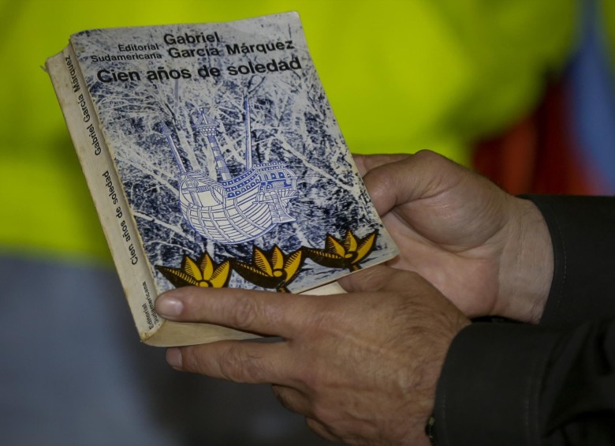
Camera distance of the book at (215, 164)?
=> roughly 63.2 cm
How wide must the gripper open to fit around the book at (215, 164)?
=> roughly 16.2 cm
